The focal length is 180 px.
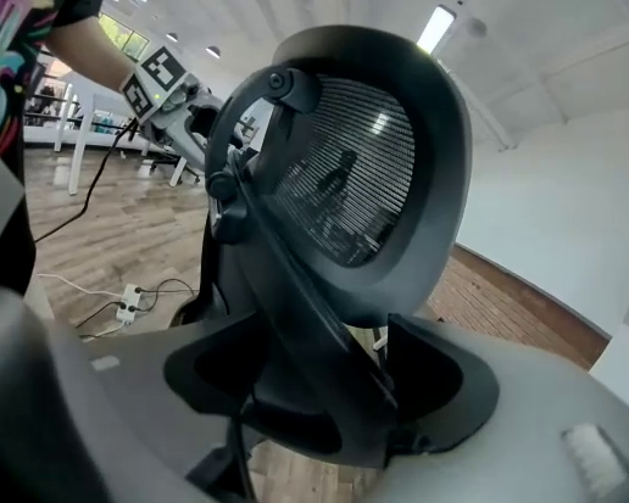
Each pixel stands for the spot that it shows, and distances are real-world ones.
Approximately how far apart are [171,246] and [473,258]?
7.941 feet

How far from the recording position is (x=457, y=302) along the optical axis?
1255mm

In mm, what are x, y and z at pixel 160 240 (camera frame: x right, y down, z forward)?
(-1123, -46, 1133)

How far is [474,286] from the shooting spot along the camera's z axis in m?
1.172

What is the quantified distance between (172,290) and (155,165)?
1659mm

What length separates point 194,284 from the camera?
1088 mm

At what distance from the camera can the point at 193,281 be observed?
1.092 meters

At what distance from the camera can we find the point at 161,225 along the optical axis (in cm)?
122.5

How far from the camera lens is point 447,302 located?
1.347 m

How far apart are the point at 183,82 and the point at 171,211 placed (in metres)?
1.667

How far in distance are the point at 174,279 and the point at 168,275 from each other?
0.147ft

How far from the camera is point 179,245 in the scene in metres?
1.230

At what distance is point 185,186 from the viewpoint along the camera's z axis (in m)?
1.820

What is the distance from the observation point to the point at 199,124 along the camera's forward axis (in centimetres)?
23.3

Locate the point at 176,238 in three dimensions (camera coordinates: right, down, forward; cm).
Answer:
(-107.5, -7.5, 125.4)

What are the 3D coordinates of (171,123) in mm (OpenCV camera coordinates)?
(-206, -172, 185)
